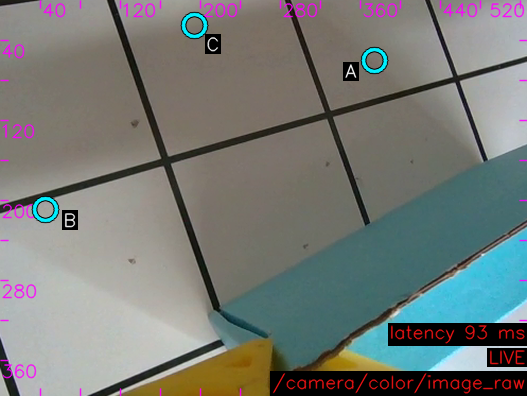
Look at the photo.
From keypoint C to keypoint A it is 11.3 centimeters.
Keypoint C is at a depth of 24.0 centimeters.
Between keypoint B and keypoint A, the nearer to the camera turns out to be keypoint B.
